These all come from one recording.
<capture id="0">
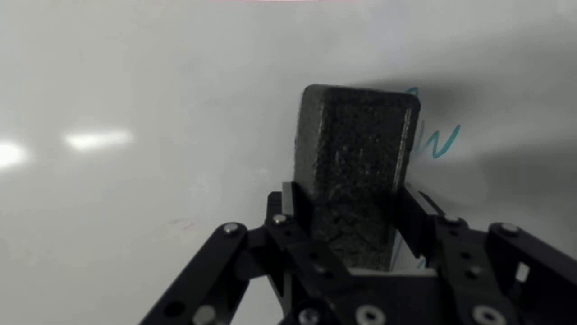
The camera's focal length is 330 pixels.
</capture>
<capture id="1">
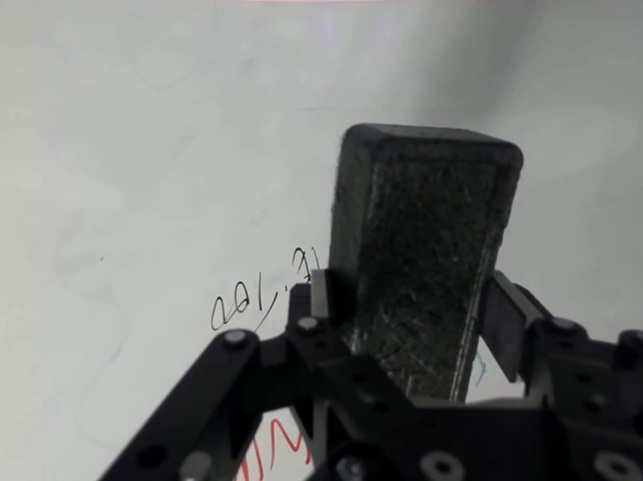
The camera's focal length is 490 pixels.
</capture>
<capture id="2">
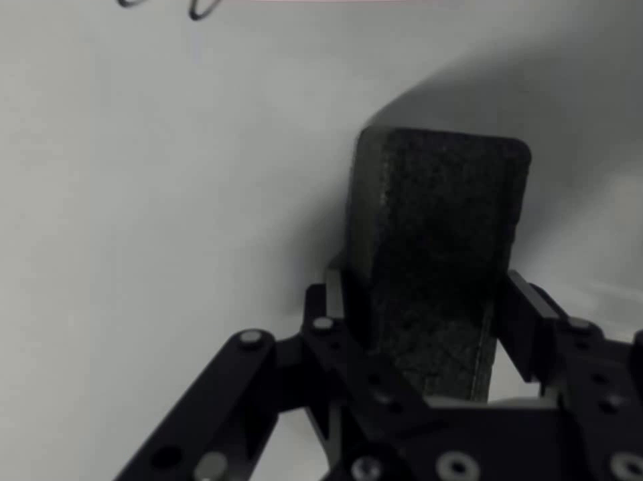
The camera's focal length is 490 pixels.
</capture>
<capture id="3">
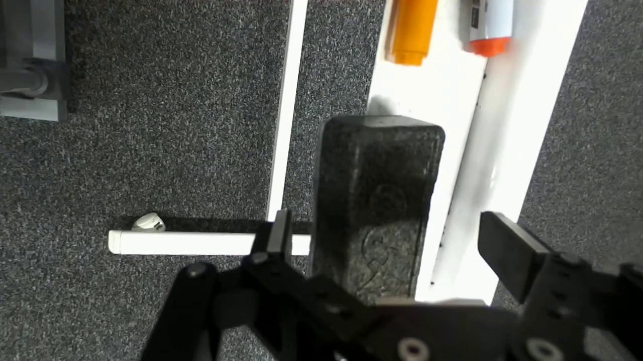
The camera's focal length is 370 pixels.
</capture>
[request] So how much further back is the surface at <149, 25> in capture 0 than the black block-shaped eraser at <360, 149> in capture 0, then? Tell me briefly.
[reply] Roughly 0.028 m.
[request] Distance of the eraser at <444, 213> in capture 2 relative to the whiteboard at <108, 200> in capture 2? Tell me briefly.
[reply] Best guess: 0.097 m.
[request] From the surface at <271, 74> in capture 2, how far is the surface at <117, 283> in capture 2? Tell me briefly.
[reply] Estimated: 0.081 m.
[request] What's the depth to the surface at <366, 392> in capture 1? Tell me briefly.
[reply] 0.093 m or so.
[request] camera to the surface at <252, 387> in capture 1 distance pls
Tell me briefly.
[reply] Maybe 0.111 m.
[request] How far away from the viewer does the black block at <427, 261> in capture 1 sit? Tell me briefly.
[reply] Estimated at 0.150 m.
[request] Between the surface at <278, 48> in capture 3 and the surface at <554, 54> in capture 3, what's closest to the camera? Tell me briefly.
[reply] Should be the surface at <554, 54> in capture 3.
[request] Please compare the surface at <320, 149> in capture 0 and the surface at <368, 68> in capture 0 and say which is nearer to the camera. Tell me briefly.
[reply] The surface at <320, 149> in capture 0, I think.
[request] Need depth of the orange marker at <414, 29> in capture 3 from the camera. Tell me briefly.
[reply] About 0.166 m.
